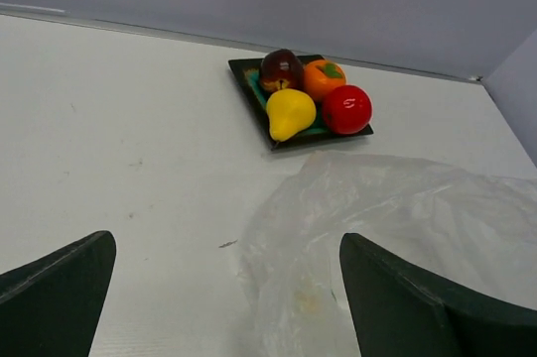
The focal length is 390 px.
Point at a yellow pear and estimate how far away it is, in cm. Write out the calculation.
Location: (291, 109)
Endpoints: (270, 122), (311, 98)
Apparent span = √((311 - 270)² + (122 - 98)²) = 48 px
Real span ≈ 7.4 cm
Distance = focal length · real span / apparent span = 390 · 7.4 / 48 = 60.1 cm
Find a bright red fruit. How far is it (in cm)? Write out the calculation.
Location: (346, 107)
Endpoints: (329, 92), (364, 127)
Apparent span = √((364 - 329)² + (127 - 92)²) = 49 px
Real span ≈ 7.7 cm
Distance = focal length · real span / apparent span = 390 · 7.7 / 49 = 61.3 cm
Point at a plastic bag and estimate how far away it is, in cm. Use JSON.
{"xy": [487, 233], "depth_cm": 67.6}
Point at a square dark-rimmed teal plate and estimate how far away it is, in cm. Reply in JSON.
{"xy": [244, 69], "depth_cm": 66.1}
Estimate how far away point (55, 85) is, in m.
0.590
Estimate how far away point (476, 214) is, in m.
0.693
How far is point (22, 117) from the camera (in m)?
0.544
